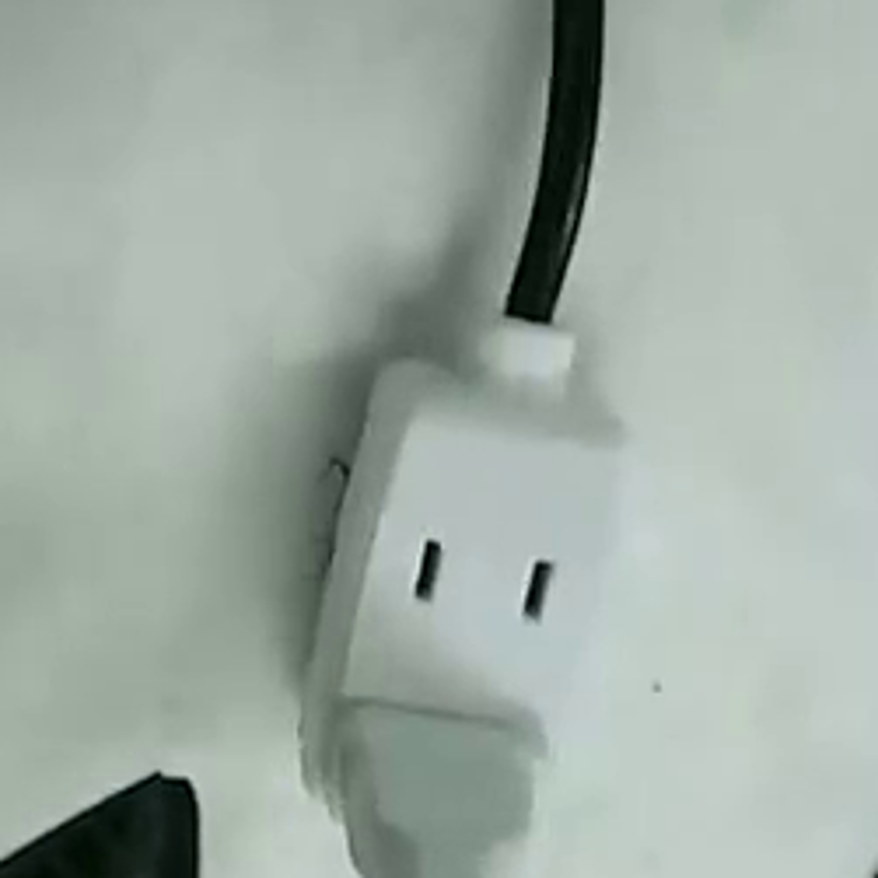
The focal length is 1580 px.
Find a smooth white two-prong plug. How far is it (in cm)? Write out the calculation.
Pixel: (487, 470)
Edges: (317, 648), (561, 709)
Size in the image = √((561 − 317)² + (709 − 648)²) = 252 px
Real size ≈ 2.9 cm
Depth = focal length × real size ÷ size in the image = 1580 × 2.9 ÷ 252 = 18.2 cm
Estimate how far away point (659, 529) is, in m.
0.194
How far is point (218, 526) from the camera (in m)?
0.193
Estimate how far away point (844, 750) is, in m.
0.205
